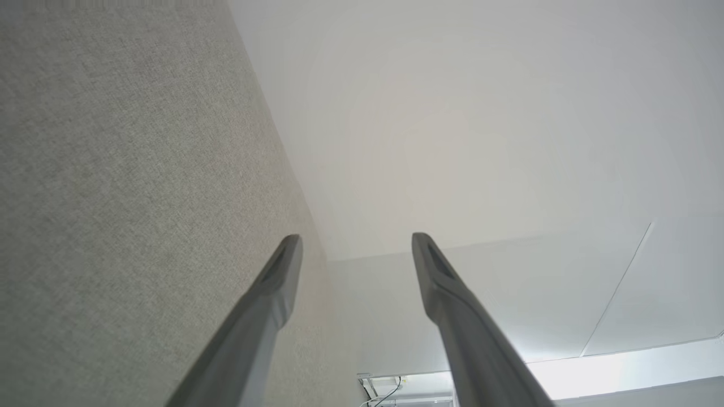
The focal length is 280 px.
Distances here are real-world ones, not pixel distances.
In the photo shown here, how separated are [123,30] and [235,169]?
12.6 centimetres

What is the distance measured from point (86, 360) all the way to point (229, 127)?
0.21 m

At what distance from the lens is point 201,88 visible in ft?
0.75

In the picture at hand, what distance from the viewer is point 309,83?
42.7 cm

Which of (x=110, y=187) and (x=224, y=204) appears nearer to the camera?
(x=110, y=187)

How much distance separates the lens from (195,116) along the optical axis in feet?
0.71

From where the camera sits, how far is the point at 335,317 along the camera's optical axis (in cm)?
55.4

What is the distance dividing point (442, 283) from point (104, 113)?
0.19 m

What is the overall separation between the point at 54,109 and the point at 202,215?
4.12 inches

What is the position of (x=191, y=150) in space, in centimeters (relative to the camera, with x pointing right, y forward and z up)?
(-12.9, 20.8, 5.0)

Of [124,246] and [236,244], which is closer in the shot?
[124,246]

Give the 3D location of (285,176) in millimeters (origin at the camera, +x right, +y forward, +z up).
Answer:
(-110, 401, 59)

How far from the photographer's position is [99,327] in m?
0.14

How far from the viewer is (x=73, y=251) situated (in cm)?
12.6

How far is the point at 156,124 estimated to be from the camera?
0.589 ft

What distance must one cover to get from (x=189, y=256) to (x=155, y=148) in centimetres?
7.6

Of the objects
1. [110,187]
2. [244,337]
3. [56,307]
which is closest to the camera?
[244,337]

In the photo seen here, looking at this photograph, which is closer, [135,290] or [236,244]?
[135,290]

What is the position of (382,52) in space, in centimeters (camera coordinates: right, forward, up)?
(3.0, 38.7, 23.1)

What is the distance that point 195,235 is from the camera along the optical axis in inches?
7.93

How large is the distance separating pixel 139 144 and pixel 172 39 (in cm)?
9.9

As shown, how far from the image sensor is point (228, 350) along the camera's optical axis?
0.203ft

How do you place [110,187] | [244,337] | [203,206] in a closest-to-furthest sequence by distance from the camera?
1. [244,337]
2. [110,187]
3. [203,206]
